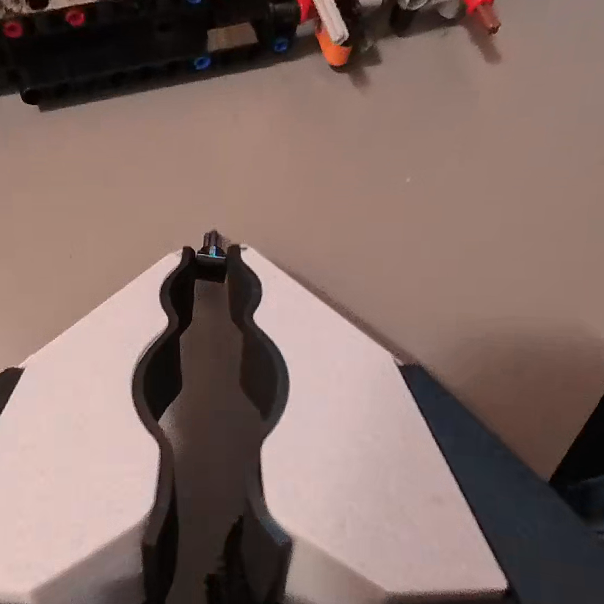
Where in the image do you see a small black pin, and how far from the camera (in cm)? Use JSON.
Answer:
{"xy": [210, 250], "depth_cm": 15.5}

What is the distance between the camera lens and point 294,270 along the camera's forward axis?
16.5 centimetres

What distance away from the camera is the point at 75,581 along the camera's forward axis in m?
0.061

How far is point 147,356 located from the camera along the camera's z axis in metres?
0.094

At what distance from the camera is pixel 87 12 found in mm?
147

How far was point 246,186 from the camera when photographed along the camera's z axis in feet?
0.556

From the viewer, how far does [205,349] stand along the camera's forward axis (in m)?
0.154

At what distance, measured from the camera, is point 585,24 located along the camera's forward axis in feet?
0.686

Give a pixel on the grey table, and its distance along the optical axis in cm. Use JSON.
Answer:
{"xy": [196, 175], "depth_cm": 16.7}

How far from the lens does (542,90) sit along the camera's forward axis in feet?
0.651
